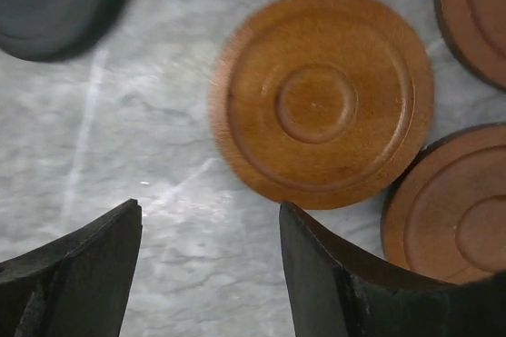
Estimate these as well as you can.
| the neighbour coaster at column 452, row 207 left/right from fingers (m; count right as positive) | +0.119 |
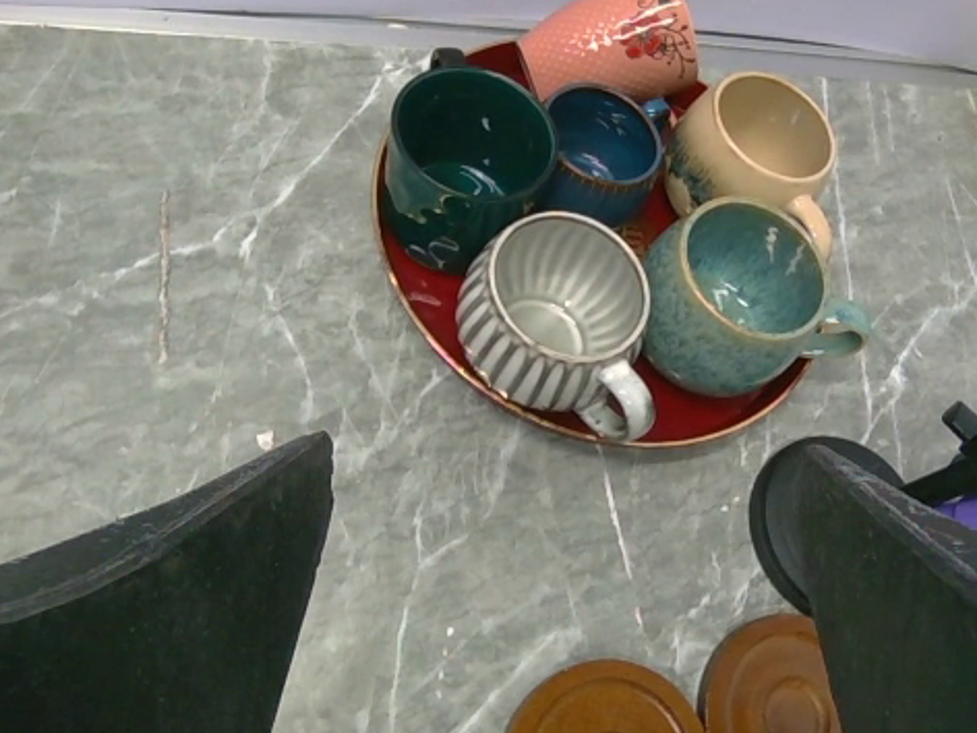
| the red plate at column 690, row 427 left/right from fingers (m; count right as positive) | +0.060 |
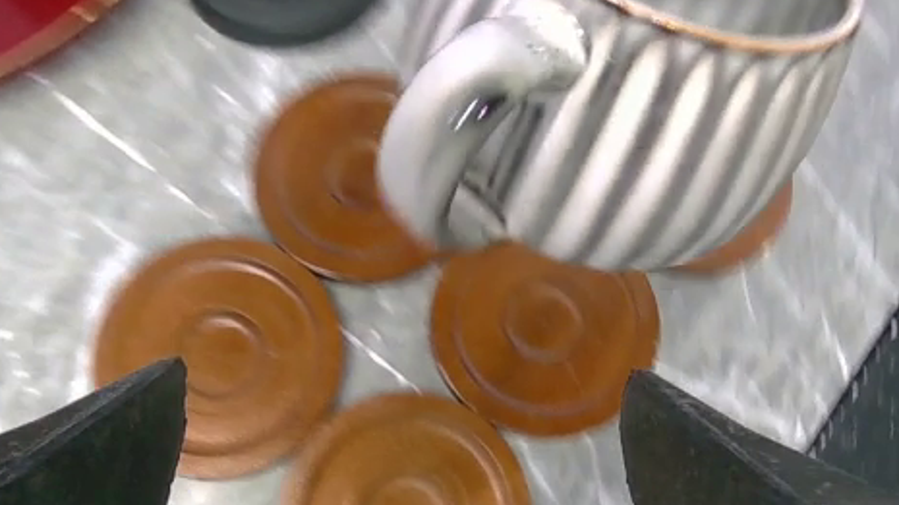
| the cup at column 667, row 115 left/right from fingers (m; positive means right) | +0.050 |
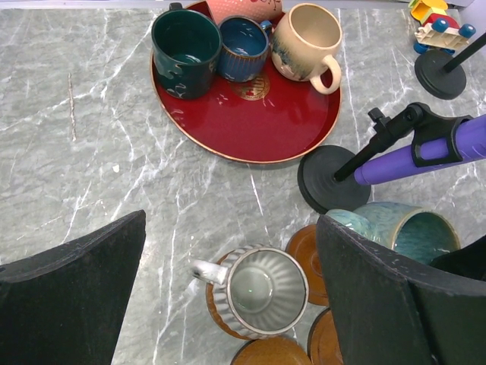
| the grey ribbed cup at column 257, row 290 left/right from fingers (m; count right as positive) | +0.024 |
